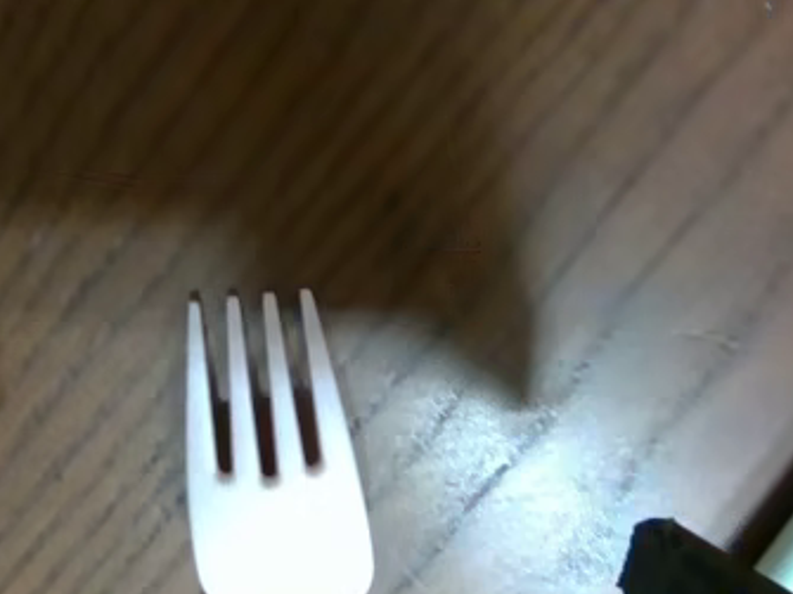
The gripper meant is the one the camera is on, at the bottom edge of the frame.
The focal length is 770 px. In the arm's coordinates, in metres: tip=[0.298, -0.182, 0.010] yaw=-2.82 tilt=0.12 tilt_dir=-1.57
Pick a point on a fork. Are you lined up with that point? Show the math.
Fork: pixel (275, 521)
Going straight down, the gripper lands at: (280, 476)
Offset right in the picture ≈ -0.001 m
Offset up in the picture ≈ -0.008 m
Picture right, in the arm's axes = (cos(yaw), sin(yaw)) = (cos(-2.82), sin(-2.82)) = (-0.949, -0.316)
Picture up, in the arm's axes = (-sin(yaw), cos(yaw)) = (0.316, -0.949)
Move = offset right × picture right + offset up × picture up = -0.001 × (-0.949, -0.316) + (-0.008) × (0.316, -0.949) = (-0.002, 0.008) m
Goal = tip + move = (0.298, -0.182) + (-0.002, 0.008) = (0.296, -0.174) m
Length of the move = √((-0.002)² + 0.008²) = 0.008 m
Lined up (within 0.02 m)? 0.008 < 0.02, so yes
